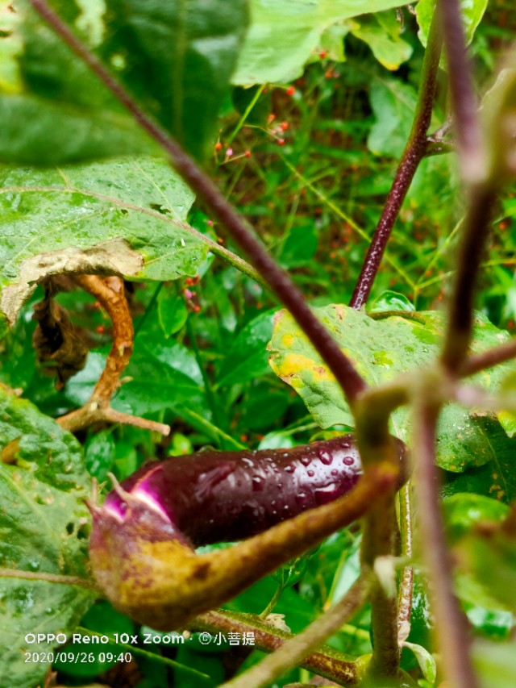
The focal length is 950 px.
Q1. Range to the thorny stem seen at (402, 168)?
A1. Around 53.1 centimeters.

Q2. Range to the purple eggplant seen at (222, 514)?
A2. Around 37.7 centimeters.

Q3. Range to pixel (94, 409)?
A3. Around 52.1 centimeters.

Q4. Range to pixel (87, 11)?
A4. Around 32.6 centimeters.

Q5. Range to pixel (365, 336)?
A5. Around 48.3 centimeters.

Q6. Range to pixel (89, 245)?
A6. Around 46.7 centimeters.

